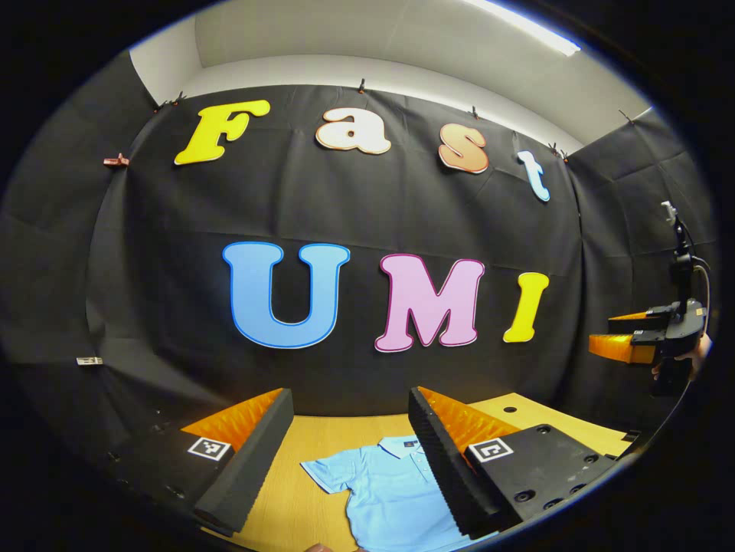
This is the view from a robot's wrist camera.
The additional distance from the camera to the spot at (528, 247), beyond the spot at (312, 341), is 0.160 m.
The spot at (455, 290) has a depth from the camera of 0.731 m.
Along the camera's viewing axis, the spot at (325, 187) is 0.660 m out.
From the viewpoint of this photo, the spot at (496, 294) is 0.773 m away.
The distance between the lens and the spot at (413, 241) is 0.712 m.
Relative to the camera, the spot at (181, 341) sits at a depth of 0.561 m.
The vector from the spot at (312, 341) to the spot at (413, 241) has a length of 0.432 m.
